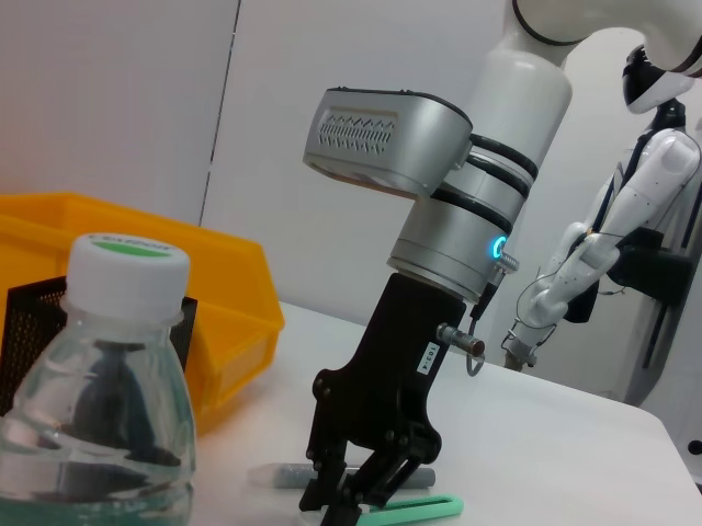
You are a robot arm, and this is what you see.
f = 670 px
### Could you work out the distance between the spot at x=226, y=65 and the spot at x=216, y=454? Give it in centimetres.
Roughly 55.3 centimeters.

### Looking at this photo, is the spot at x=432, y=339 farther from the camera than the spot at x=691, y=281?
No

### Is the spot at x=216, y=454 or is the spot at x=24, y=423 the farther one from the camera?
The spot at x=216, y=454, I'd say.

### How far away does the spot at x=101, y=446 sit from the point where this was shot? Give it in centimetres.
It's 18.1 centimeters away.

### Can you estimate how far the spot at x=625, y=36 is from the spot at x=432, y=339? Give it in centimetres.
They're about 220.5 centimeters apart.

### Depth to the spot at x=226, y=65, please. Give it in centimetres.
About 83.9 centimeters from the camera.

### What's the z-distance of the spot at x=625, y=36 from the camera? Give it in centimetres.
221.6 centimeters or so.

